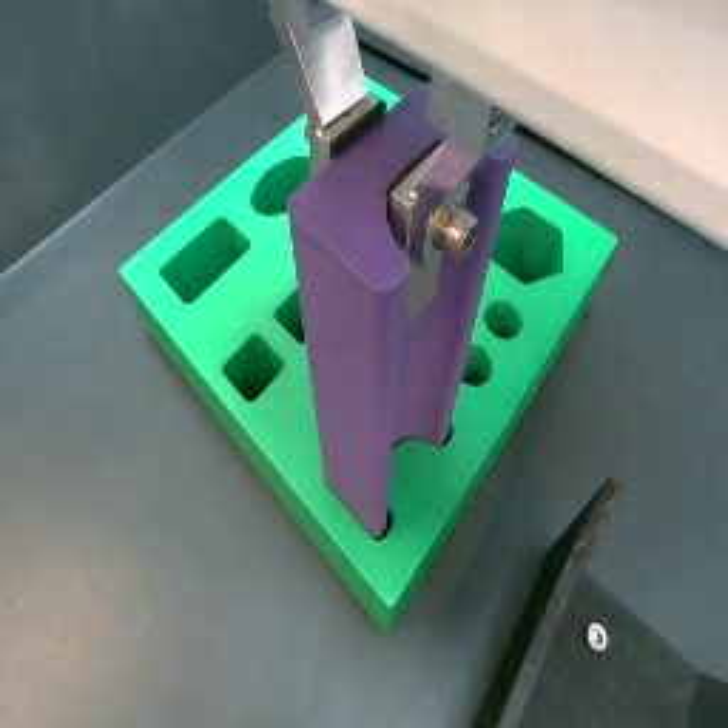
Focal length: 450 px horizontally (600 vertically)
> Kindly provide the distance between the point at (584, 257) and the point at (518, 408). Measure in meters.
Estimated: 0.093 meters.
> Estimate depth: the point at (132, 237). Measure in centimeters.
The camera is 36.3 centimeters from the point at (132, 237).
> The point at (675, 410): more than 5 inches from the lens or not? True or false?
true
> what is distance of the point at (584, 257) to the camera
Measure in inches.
Estimated at 10.9 inches.
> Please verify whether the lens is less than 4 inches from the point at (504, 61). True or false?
true
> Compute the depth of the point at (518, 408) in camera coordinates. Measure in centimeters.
Approximately 24.2 centimeters.
